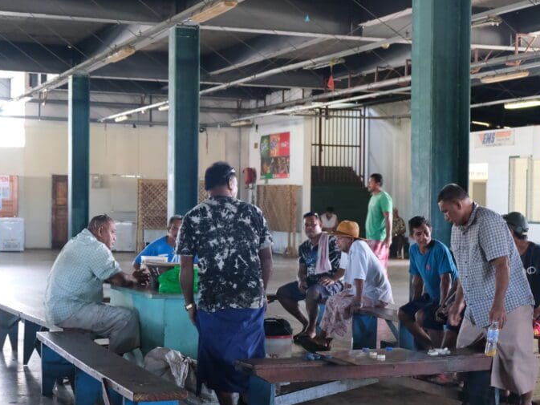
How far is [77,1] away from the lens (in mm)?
13414

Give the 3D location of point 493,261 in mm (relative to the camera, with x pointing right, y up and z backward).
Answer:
(1240, -329, -5195)

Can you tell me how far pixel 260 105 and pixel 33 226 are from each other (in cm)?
724

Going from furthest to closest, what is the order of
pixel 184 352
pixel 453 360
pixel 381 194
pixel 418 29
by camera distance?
1. pixel 381 194
2. pixel 418 29
3. pixel 184 352
4. pixel 453 360

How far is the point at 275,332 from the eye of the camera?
6.95m

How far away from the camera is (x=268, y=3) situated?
13907 millimetres

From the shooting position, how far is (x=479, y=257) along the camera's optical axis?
17.3ft

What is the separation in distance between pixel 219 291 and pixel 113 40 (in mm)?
11733

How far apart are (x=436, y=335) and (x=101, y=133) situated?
71.3ft

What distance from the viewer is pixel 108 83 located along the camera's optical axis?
79.9 feet

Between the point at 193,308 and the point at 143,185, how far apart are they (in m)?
21.2

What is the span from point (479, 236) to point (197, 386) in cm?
193

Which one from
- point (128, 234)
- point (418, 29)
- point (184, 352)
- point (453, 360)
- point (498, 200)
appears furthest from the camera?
point (128, 234)

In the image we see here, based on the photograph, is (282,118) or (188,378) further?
(282,118)

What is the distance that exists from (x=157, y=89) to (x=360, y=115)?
5393 millimetres

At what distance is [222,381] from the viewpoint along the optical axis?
17.5 feet

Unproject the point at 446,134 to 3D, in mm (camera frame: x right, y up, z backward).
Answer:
(1513, 585, -8075)

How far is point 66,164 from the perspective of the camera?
2723 cm

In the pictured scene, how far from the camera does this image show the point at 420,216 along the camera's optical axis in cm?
707

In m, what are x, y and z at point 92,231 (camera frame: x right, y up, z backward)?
(-1.25, -0.20, -6.74)

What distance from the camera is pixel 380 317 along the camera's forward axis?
749cm

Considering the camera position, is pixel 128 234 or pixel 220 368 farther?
pixel 128 234

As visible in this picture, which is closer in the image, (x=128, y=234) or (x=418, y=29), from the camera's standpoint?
(x=418, y=29)
